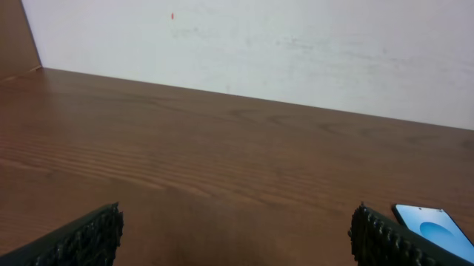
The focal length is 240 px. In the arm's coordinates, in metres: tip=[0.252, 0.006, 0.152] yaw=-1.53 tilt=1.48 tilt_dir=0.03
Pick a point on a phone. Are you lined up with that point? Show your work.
Phone: pixel (428, 221)
Spot straight below the gripper: below the picture
Error right in the picture ≈ 0.275 m
Error up in the picture ≈ 0.148 m
Picture right, in the arm's axes = (cos(yaw), sin(yaw)) = (cos(-1.53), sin(-1.53)) = (0.041, -0.999)
Picture up, in the arm's axes = (-sin(yaw), cos(yaw)) = (0.999, 0.041)
Move = error right × picture right + error up × picture up = 0.275 × (0.041, -0.999) + 0.148 × (0.999, 0.041) = (0.159, -0.269) m
Target = tip + move = (0.252, 0.006) + (0.159, -0.269) = (0.411, -0.263) m
Distance to move = √(0.159² + (-0.269)²) = 0.312 m
Lined up (within 0.02 m)? 0.312 ≥ 0.02, so no
